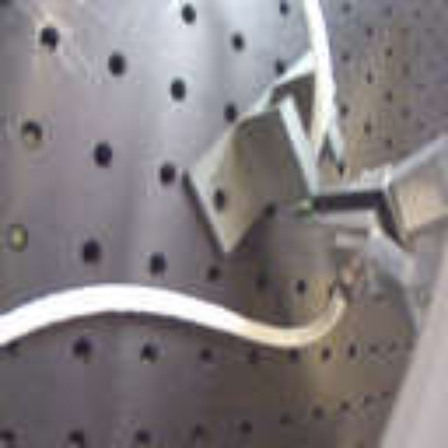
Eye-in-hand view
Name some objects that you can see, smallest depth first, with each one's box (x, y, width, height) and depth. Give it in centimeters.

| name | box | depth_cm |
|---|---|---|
| white cable | [0, 284, 346, 66] | 10.8 |
| white cable | [301, 0, 35, 154] | 12.2 |
| gray metal angle bracket | [186, 56, 136, 200] | 13.5 |

